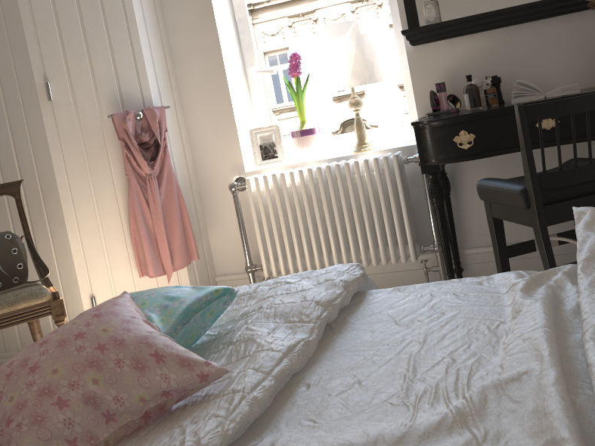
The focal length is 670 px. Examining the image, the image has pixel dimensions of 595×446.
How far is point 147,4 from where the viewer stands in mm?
3334

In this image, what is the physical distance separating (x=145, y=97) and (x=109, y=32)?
35 centimetres

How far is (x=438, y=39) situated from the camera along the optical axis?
119 inches

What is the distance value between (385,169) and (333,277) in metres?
1.54

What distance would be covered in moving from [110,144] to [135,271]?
2.07ft

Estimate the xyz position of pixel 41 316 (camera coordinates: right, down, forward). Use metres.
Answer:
(-0.98, 0.35, 2.65)

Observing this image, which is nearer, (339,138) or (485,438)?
(485,438)

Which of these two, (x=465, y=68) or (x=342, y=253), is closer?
(x=465, y=68)

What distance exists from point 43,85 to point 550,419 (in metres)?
2.81

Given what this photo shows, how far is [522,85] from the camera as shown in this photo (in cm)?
274

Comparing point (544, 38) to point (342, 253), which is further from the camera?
point (342, 253)

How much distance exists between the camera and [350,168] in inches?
125

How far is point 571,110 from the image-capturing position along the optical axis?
2039 millimetres

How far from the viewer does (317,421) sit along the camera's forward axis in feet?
3.60

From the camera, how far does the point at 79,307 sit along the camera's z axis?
3246mm

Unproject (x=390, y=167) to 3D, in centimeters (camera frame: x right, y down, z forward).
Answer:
(44, -26, 313)

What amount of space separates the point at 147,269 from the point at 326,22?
5.13 ft

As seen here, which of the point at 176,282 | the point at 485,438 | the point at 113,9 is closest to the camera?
the point at 485,438

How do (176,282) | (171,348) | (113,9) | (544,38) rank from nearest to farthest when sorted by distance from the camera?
(171,348) < (544,38) < (113,9) < (176,282)

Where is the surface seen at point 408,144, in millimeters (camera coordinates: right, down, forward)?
(558, -396, 3315)

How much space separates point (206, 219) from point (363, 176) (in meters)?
0.95

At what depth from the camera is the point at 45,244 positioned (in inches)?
127

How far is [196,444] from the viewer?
975 mm
